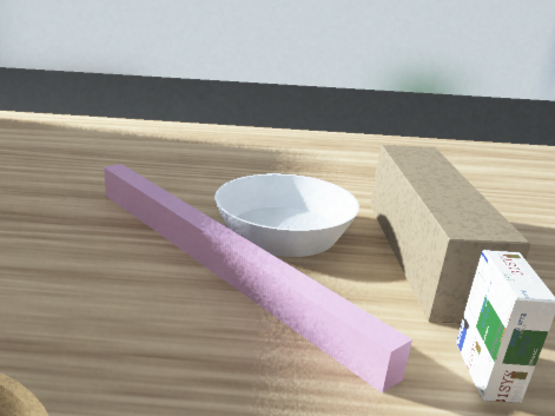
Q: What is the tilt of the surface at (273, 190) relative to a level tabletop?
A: About 64 degrees.
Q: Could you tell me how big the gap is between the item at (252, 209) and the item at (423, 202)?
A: About 0.022 m.
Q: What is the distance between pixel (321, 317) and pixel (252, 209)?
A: About 0.157 m.
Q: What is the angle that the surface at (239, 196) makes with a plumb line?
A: About 26 degrees.
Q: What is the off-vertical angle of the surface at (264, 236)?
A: About 25 degrees.
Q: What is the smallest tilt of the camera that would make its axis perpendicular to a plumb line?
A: About 23 degrees.
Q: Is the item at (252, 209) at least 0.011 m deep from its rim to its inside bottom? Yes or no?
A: Yes.
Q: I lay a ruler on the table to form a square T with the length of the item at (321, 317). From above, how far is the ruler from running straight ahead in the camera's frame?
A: About 48 degrees.
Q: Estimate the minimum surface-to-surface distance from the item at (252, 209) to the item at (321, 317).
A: About 0.010 m.
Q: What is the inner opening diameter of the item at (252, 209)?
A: About 0.091 m.
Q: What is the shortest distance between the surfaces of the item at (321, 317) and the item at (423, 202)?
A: About 0.047 m.
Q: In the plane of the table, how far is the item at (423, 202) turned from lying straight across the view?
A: About 87 degrees.
